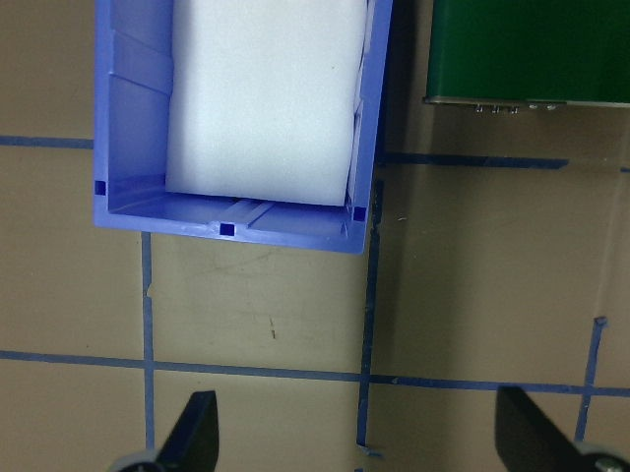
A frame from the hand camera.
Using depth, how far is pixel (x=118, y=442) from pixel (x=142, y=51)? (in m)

0.429 m

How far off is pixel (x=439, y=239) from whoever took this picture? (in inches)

18.1 in

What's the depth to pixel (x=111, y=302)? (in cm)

49.4 cm

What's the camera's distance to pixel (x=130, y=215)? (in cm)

33.9 cm

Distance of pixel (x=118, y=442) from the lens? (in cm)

52.6 cm

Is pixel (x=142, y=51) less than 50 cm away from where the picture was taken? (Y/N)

Y

